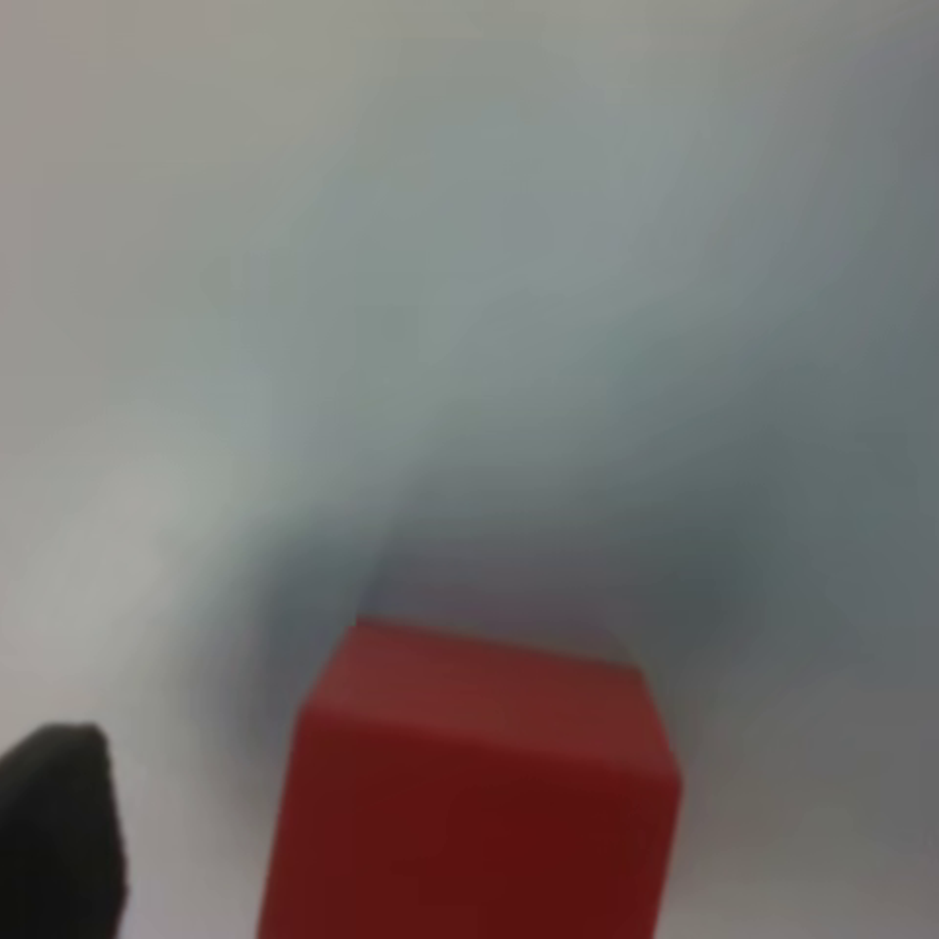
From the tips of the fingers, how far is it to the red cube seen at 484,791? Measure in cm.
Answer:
0.8
